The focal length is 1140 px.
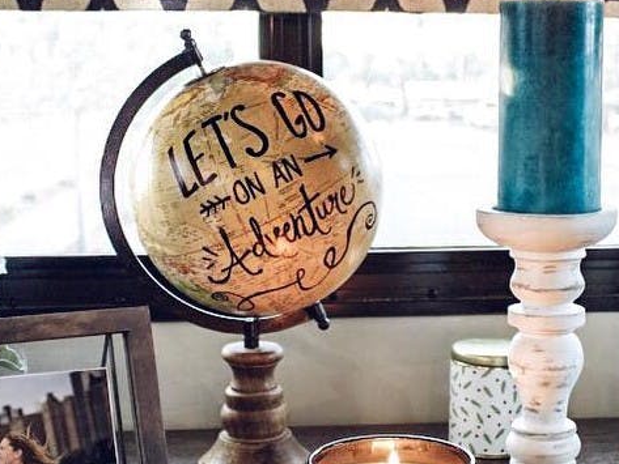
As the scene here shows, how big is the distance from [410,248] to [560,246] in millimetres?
460

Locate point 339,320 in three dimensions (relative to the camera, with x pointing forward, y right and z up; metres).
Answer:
(1.45, 0.04, -0.11)

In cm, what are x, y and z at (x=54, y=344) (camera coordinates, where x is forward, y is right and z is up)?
(142, -31, -14)

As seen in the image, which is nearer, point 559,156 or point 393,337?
point 559,156

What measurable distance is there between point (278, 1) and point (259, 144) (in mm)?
355

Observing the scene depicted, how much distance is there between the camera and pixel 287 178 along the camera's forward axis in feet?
3.49

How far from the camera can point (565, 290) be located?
1.05 m

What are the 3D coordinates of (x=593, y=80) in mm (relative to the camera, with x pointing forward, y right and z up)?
(1022, 256, 137)

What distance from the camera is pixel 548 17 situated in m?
1.01

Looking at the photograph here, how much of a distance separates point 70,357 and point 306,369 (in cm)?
29

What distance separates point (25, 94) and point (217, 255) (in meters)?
0.50

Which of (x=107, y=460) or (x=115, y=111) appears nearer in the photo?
(x=107, y=460)

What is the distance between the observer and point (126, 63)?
146 centimetres

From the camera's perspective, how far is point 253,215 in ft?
3.48

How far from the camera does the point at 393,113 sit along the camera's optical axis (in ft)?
4.89

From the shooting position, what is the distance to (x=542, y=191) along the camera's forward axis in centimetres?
102

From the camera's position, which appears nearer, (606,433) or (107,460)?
(107,460)

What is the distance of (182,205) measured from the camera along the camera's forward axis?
41.9 inches

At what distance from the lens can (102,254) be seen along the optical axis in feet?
4.78

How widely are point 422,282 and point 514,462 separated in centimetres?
40

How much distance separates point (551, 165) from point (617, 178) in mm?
553
